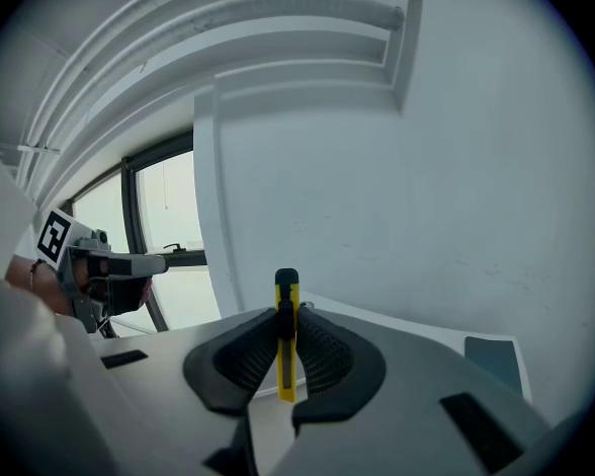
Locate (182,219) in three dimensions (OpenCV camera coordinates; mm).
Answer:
(-812, -127, 919)

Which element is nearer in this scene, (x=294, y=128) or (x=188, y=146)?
(x=294, y=128)

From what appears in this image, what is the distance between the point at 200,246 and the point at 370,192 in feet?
3.599

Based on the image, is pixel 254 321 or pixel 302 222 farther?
pixel 302 222

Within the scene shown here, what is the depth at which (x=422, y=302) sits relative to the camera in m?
0.697

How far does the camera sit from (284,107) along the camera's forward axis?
57.0 cm

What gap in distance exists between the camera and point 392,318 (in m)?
0.423

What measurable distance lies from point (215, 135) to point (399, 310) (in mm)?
1303

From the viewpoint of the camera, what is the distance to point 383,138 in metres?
0.598

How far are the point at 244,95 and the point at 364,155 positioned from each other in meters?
0.649

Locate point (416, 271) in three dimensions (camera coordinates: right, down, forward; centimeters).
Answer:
(62.0, 18.1, 68.2)

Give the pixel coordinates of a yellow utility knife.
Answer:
(287,376)

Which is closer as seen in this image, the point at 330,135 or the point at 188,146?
the point at 330,135

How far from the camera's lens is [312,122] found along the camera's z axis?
23.06 inches

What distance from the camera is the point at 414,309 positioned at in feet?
2.352

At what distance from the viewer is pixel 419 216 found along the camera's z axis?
24.88 inches

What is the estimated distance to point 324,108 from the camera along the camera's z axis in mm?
575

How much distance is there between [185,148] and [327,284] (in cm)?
121.2
